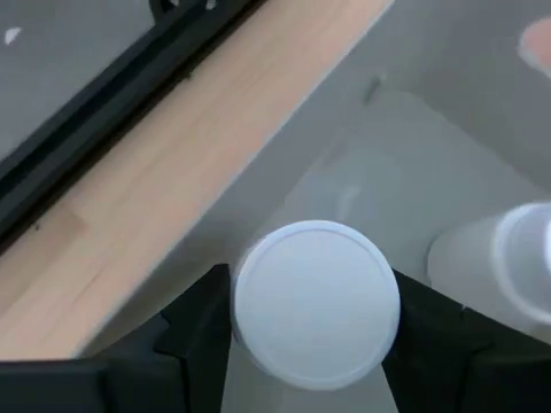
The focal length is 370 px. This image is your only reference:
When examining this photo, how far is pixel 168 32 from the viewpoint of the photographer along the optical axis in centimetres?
17.9

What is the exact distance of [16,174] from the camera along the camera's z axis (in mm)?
155

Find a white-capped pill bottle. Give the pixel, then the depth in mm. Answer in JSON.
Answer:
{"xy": [317, 303], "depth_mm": 78}

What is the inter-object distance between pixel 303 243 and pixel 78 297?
0.125 meters

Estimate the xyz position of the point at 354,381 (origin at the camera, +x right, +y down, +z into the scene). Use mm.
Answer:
(16, 35, 75)

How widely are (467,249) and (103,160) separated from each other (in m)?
0.163

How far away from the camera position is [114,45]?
0.185 meters

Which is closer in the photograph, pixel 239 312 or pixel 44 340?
pixel 239 312

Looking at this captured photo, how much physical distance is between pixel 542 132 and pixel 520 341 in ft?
0.443

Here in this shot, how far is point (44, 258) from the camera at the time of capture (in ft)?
0.530

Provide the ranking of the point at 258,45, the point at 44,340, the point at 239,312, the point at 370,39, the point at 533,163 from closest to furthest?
the point at 239,312 < the point at 370,39 < the point at 44,340 < the point at 533,163 < the point at 258,45

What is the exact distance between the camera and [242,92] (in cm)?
19.2

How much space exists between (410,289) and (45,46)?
0.207 m

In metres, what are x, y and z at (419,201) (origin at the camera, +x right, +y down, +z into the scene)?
(0.071, -0.003, 0.186)

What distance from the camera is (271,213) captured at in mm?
172

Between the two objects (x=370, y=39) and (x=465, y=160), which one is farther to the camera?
(x=465, y=160)

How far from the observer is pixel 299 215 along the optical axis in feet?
0.580

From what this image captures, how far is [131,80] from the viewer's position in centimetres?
17.2
